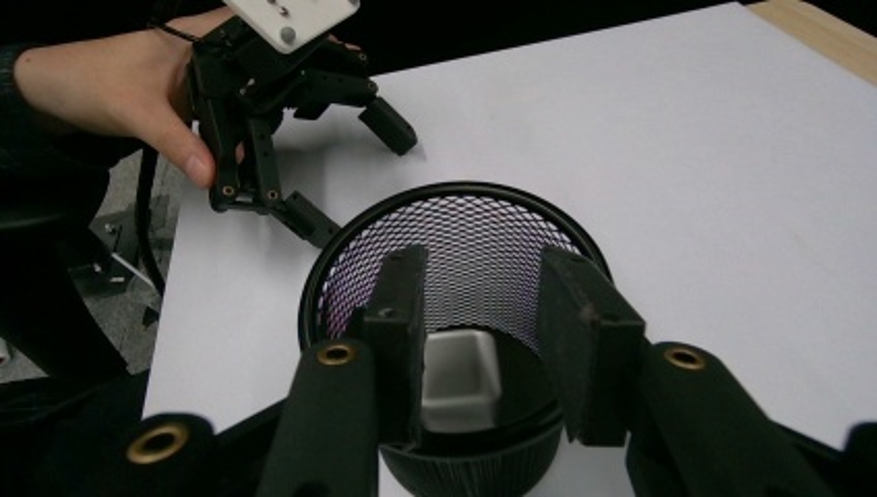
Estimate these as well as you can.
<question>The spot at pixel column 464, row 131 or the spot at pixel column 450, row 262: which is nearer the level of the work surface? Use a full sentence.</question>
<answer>The one that's lower is the spot at pixel column 464, row 131.</answer>
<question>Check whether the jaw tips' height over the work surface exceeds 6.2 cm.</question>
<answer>yes</answer>
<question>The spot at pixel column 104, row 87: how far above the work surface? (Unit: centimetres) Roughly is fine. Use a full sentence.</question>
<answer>The spot at pixel column 104, row 87 is 9 cm above the work surface.</answer>
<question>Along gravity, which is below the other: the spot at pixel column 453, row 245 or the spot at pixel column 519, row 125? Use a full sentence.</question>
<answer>Of the spot at pixel column 453, row 245 and the spot at pixel column 519, row 125, the spot at pixel column 519, row 125 is lower.</answer>
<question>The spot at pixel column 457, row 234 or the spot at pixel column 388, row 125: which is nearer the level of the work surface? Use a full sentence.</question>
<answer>Of the spot at pixel column 457, row 234 and the spot at pixel column 388, row 125, the spot at pixel column 388, row 125 is lower.</answer>
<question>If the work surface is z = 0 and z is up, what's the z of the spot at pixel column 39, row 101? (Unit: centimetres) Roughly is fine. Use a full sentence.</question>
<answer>The spot at pixel column 39, row 101 is 8 cm above the work surface.</answer>
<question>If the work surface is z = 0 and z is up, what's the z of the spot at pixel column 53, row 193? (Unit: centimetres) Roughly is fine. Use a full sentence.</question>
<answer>The spot at pixel column 53, row 193 is 2 cm above the work surface.</answer>
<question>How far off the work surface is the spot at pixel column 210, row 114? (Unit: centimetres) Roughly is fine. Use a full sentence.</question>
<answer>Measured up from the work surface, the spot at pixel column 210, row 114 is at 8 cm.</answer>
